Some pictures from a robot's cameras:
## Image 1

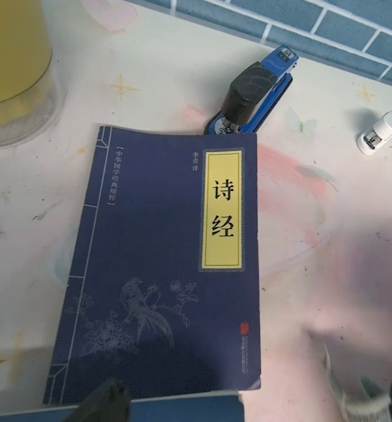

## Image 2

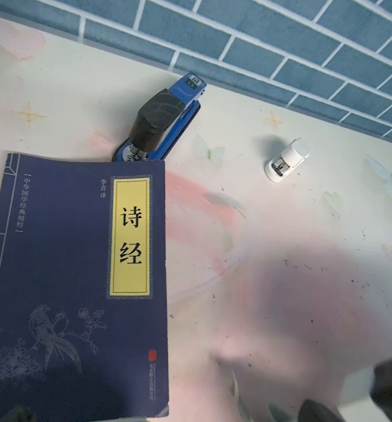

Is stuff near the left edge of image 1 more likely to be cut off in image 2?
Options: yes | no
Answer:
yes
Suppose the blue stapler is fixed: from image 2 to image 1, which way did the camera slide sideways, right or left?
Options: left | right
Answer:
left
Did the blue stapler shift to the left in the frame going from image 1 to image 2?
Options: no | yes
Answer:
yes
